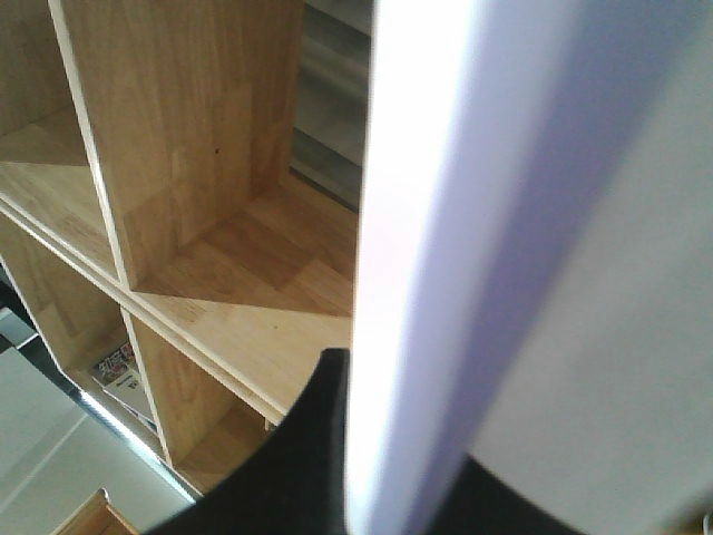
Depth of the spot at [579, 509] from the viewer? About 24.8cm from the camera.
Guess how far the spot at [21, 117] is from the lens. Roughly 79.6cm.
What is the true 3D distance from the spot at [245, 128] to the spot at [262, 284]? I get 19.4cm.
Tell me how far it is between the spot at [225, 244] and the spot at [21, 117]. Straight line: 36.4cm.
Distance of the spot at [261, 46] from the lens? Around 62.0cm.
